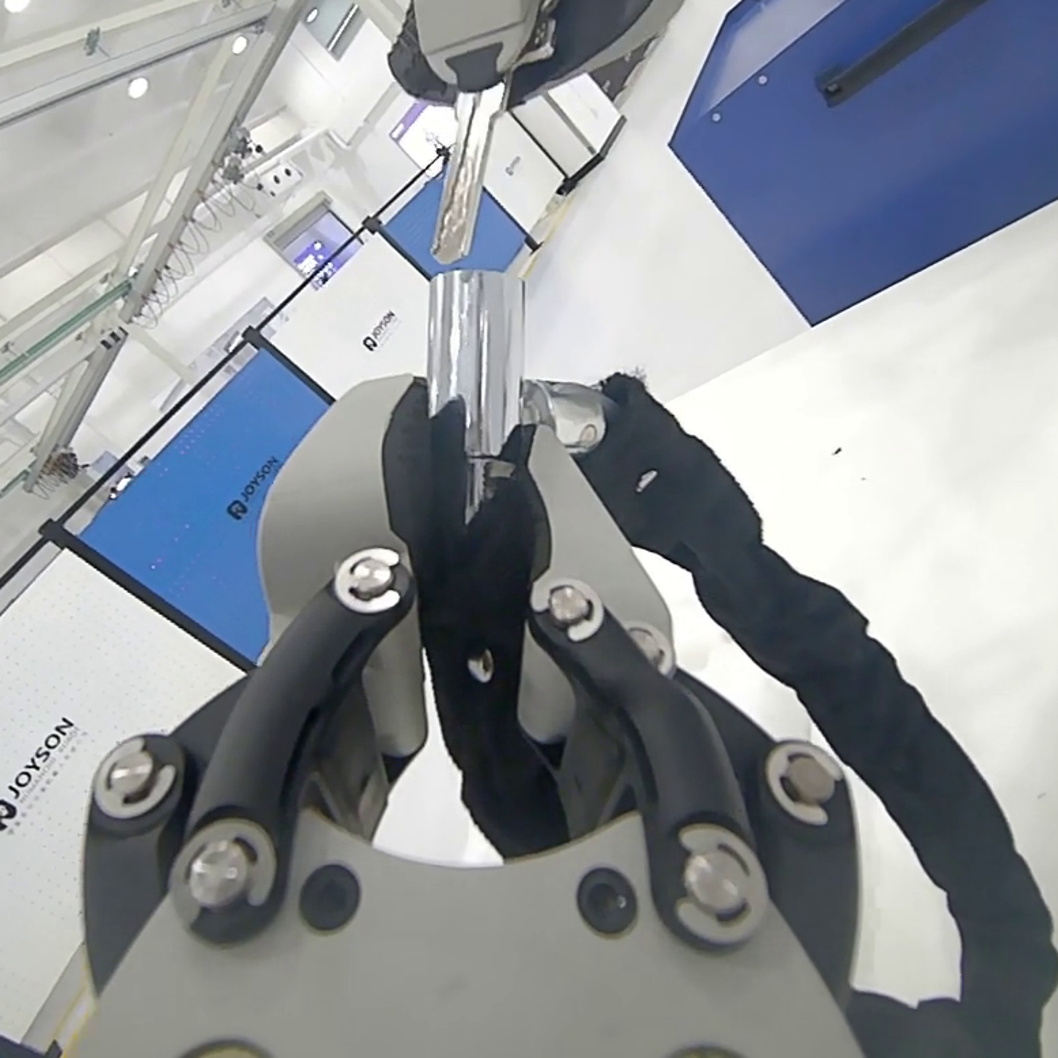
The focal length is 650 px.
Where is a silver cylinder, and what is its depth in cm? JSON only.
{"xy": [473, 312], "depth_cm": 12.3}
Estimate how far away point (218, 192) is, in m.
6.089
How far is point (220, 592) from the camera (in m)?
2.954
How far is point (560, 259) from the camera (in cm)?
477.2
